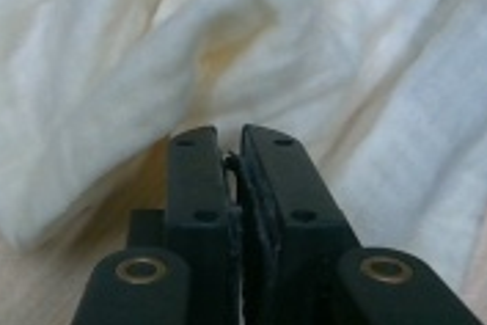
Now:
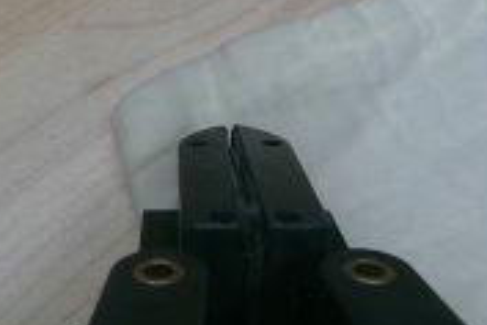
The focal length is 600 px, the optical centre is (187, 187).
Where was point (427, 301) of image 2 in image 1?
on the gripper
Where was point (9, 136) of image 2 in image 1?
out of view
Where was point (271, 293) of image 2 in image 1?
moved
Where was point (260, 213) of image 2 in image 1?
on the gripper
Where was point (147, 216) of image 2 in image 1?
on the gripper
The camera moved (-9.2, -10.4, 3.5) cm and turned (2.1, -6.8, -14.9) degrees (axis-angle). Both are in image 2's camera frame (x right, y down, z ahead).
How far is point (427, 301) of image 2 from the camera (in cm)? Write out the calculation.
Match in image 1: it moves with the camera, so can't triangulate
Depth ~ 7.0 cm
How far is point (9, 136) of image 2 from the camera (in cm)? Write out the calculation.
Match in image 1: out of view, so can't triangulate
Depth ~ 11.8 cm
